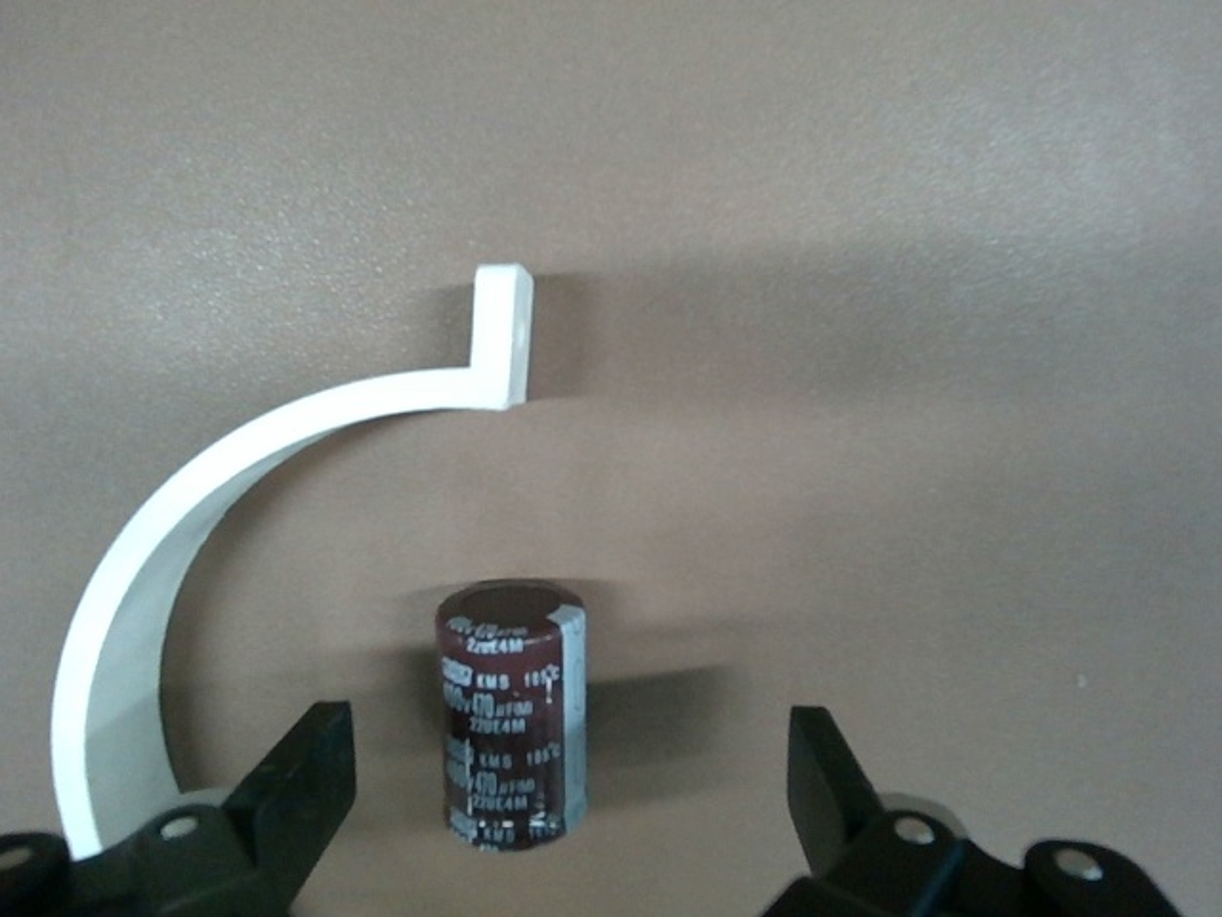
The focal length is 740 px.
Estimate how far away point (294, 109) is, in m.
0.14
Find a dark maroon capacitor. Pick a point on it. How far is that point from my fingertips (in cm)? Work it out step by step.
Where the fingertips would meet: pixel (570, 746), depth ≈ 16.4 cm
Dark maroon capacitor: pixel (510, 635), depth ≈ 13.6 cm
Forward = object depth − fingertip depth = 13.6 − 16.4 = -2.8 cm
Right of the fingertips ≈ -0.9 cm
Down from the fingertips ≈ -3.1 cm
Total distance = √(forward² + right² + down²) = √((-2.8)² + (-0.9)² + (-3.1)²) = 4.3 cm
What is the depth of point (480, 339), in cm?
12.7
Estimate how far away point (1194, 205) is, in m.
0.15
